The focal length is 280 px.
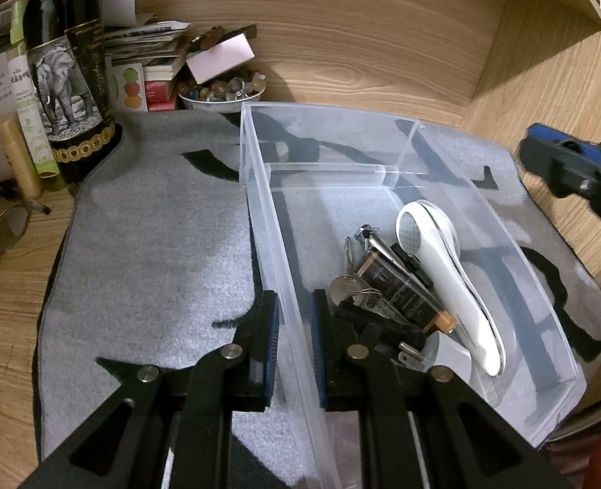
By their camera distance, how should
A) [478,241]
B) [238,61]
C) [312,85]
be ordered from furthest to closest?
1. [312,85]
2. [238,61]
3. [478,241]

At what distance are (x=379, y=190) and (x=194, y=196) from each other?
0.566ft

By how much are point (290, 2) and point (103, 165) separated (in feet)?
0.976

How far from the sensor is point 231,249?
0.621ft

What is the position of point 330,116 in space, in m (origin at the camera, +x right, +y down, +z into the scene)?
(0.024, -0.099, 0.196)

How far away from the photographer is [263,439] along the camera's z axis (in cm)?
11.8

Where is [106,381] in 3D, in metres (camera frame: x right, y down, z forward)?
(-0.111, 0.082, 0.115)

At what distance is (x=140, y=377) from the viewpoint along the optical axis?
6.2 cm

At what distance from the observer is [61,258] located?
5.99 inches

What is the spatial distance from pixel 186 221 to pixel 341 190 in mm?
139

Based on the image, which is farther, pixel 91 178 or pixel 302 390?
pixel 91 178

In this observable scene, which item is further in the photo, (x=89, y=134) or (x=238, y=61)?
(x=238, y=61)

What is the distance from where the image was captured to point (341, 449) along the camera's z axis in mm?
120

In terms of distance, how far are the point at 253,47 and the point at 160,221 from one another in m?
0.269

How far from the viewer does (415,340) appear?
0.476 feet

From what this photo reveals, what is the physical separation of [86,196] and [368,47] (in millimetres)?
404

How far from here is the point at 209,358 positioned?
2.92 inches

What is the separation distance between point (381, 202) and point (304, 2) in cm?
28.2

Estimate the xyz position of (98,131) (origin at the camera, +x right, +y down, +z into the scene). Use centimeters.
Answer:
(-16.8, -9.1, 16.6)

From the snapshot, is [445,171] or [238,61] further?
[238,61]

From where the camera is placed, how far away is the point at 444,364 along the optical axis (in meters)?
0.122

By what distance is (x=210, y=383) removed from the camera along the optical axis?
0.064 m

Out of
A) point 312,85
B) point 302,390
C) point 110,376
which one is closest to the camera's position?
point 302,390
